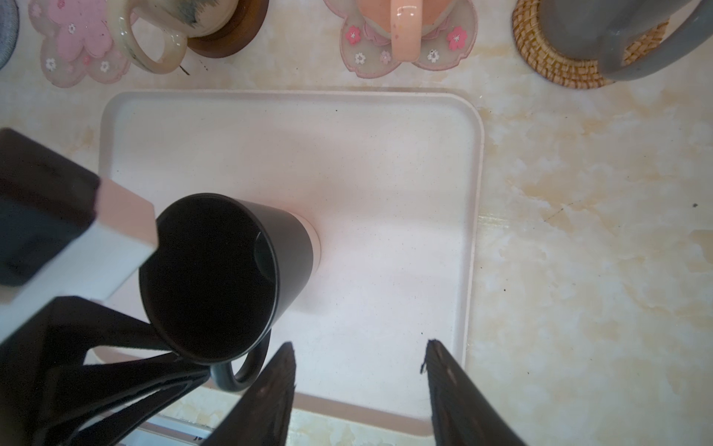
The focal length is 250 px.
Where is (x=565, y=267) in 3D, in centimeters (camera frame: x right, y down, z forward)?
(16.7, 4.1, 20.2)

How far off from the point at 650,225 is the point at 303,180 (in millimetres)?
283

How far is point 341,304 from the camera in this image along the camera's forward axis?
0.750 feet

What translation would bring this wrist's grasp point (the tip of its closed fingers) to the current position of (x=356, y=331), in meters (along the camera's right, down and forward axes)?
(-0.002, 0.050, 0.132)

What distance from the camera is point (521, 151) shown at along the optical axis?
0.21m

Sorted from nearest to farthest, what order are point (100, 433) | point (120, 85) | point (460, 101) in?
1. point (100, 433)
2. point (460, 101)
3. point (120, 85)

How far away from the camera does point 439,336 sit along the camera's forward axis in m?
0.21

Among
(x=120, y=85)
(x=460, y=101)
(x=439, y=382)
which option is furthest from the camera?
(x=120, y=85)

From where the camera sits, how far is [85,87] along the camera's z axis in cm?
27.7

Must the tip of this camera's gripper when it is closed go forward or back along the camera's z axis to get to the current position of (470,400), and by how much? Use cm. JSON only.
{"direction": "back", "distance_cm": 3.0}

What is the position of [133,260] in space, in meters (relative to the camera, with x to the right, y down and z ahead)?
(-0.078, 0.015, 0.086)

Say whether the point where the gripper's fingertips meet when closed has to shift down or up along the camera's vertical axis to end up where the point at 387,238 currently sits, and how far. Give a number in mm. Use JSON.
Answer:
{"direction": "up", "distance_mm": 30}

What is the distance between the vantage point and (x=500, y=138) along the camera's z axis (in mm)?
210

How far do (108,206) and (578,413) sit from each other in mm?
322

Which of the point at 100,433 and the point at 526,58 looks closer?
the point at 100,433

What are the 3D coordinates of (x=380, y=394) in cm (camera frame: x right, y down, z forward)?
(1.9, 15.1, 22.3)

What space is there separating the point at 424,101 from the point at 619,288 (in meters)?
0.21

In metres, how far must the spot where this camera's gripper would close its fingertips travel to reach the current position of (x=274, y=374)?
0.03

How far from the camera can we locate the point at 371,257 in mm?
224

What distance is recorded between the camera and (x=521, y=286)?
8.14 inches

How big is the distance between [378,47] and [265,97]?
11.4 centimetres

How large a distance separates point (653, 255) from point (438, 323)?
17.0 cm

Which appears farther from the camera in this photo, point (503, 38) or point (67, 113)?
point (67, 113)

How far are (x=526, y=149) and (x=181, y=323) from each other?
0.28 metres

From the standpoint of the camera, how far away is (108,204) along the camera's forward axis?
8.0 cm

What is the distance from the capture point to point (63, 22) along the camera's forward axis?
28.1 cm

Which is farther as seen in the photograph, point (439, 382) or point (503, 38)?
point (503, 38)
